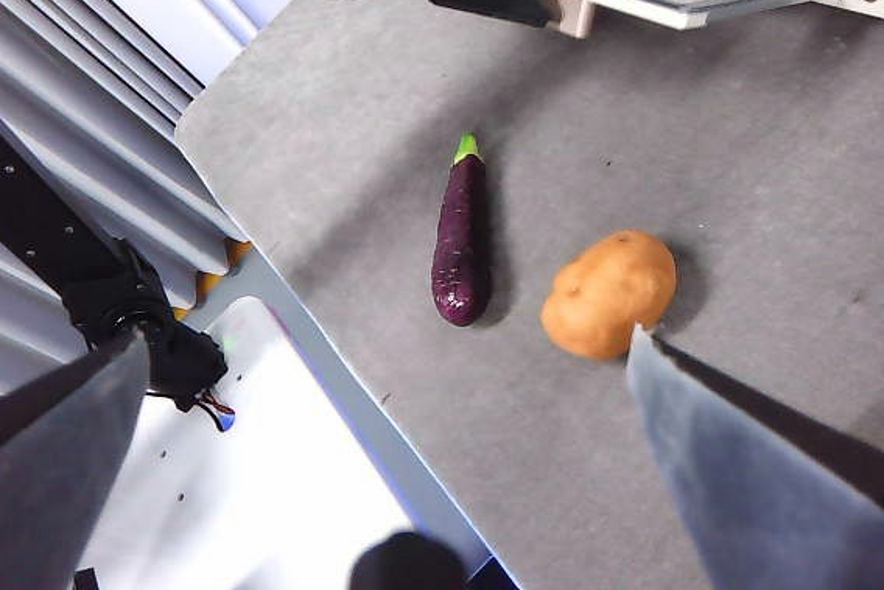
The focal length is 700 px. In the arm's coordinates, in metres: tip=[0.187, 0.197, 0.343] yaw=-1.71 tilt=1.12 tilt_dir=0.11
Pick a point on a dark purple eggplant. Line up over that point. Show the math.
Dark purple eggplant: at (459, 270)
Spot straight below the gripper: below the picture
Gap right in the picture ≈ -0.092 m
Gap up in the picture ≈ 0.230 m
Picture right, in the arm's axes = (cos(yaw), sin(yaw)) = (cos(-1.71), sin(-1.71)) = (-0.139, -0.990)
Picture up, in the arm's axes = (-sin(yaw), cos(yaw)) = (0.990, -0.139)
Move = gap right × picture right + gap up × picture up = -0.092 × (-0.139, -0.990) + 0.230 × (0.990, -0.139) = (0.240, 0.059) m
New position = tip + move = (0.187, 0.197) + (0.240, 0.059) = (0.427, 0.256) m
Distance to move = √(0.240² + 0.059²) = 0.247 m
Lined up before moving (within 0.02 m)? 0.247 ≥ 0.02, so no
